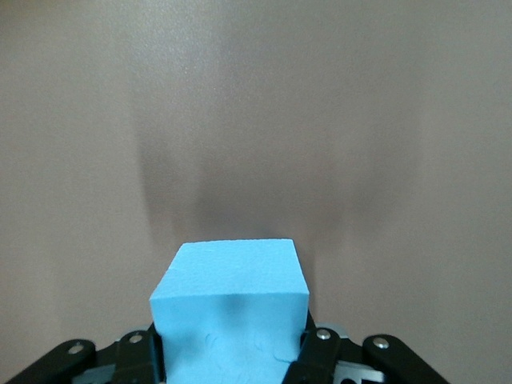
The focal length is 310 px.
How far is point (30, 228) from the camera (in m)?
0.168
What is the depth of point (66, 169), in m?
0.163
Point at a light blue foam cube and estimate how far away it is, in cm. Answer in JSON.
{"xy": [228, 302], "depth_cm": 11.3}
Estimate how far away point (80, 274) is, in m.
0.173
